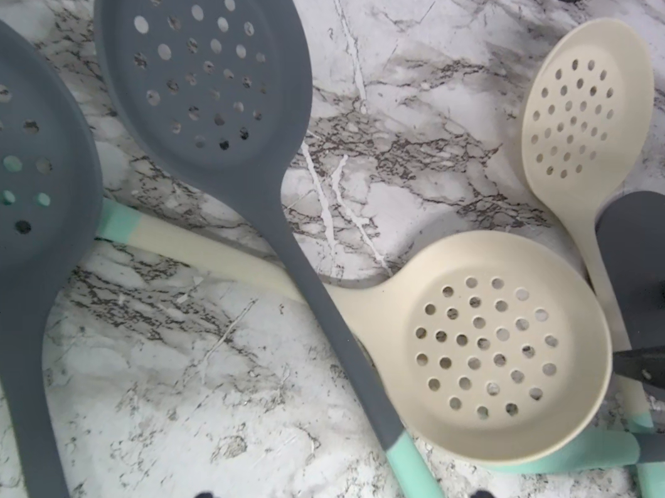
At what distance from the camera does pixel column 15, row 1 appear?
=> Approximately 190 millimetres.
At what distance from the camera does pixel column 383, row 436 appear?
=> Approximately 175 millimetres.
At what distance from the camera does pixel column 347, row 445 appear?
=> Approximately 189 millimetres.
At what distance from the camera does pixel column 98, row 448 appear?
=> Approximately 159 millimetres.
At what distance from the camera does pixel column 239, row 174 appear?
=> Approximately 197 millimetres.
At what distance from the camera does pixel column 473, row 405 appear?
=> Approximately 188 millimetres.
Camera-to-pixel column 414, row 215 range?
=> Approximately 232 millimetres.
